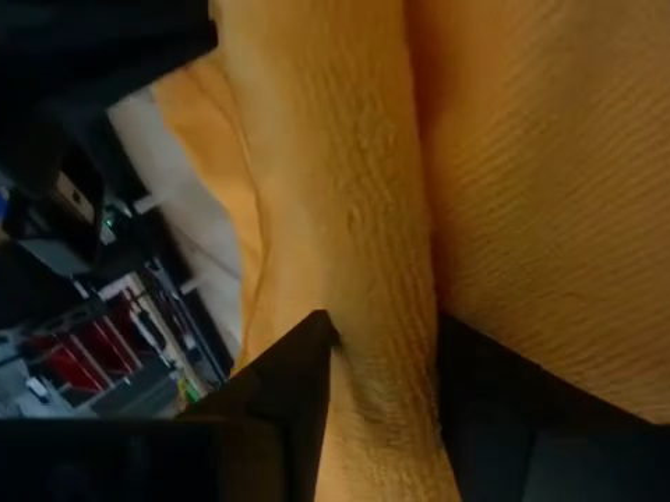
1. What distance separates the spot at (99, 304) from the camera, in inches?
17.3 inches
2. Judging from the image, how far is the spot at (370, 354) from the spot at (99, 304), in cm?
41.8 centimetres
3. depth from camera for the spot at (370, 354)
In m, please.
0.094 metres
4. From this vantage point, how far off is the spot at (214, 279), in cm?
42.4 centimetres
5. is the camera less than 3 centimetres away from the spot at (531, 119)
No
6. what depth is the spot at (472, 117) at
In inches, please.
3.5 inches
